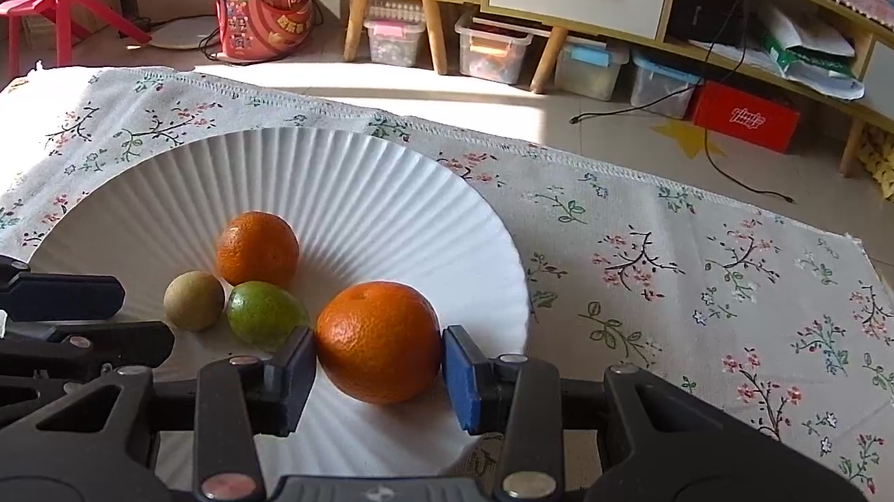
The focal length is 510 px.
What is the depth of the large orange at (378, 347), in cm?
14.4
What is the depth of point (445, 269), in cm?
21.0
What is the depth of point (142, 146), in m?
0.33
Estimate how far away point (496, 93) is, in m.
1.10
